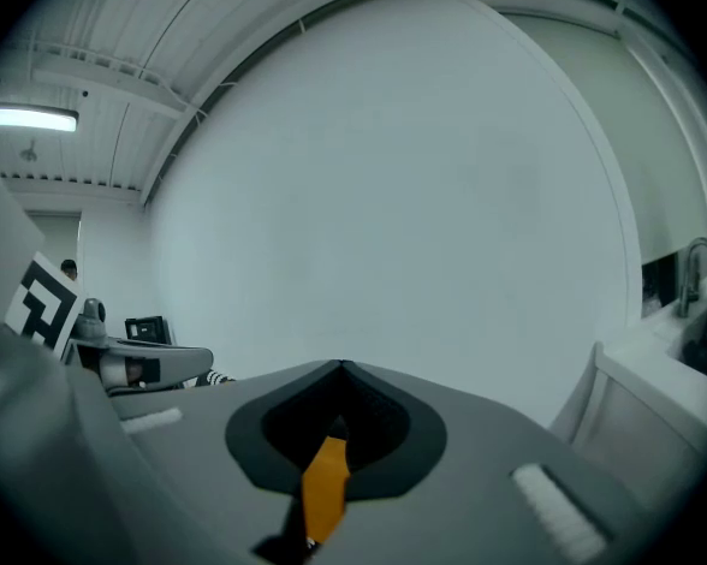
**Question:** I'd like to know the distance between the surface at (408, 308) and the surface at (327, 273).
Options: 26.1 cm | 103.1 cm | 204.8 cm | 51.9 cm
**Answer:** 26.1 cm

**Question:** I'd like to know the distance between the surface at (381, 180) and the surface at (301, 334).
Options: 30.0 cm | 107.0 cm | 56.7 cm
**Answer:** 56.7 cm

**Question:** I'd like to know the distance between the surface at (279, 286) and the surface at (289, 213).
Options: 54.5 cm | 27.3 cm
**Answer:** 27.3 cm

**Question:** distance from camera to the surface at (301, 334)?
Options: 97.8 cm | 25.8 cm | 40.2 cm | 62.7 cm
**Answer:** 62.7 cm

**Question:** So how much further back is the surface at (327, 273) than the surface at (408, 308), then?
Options: 15.8 cm | 8.6 cm
**Answer:** 8.6 cm

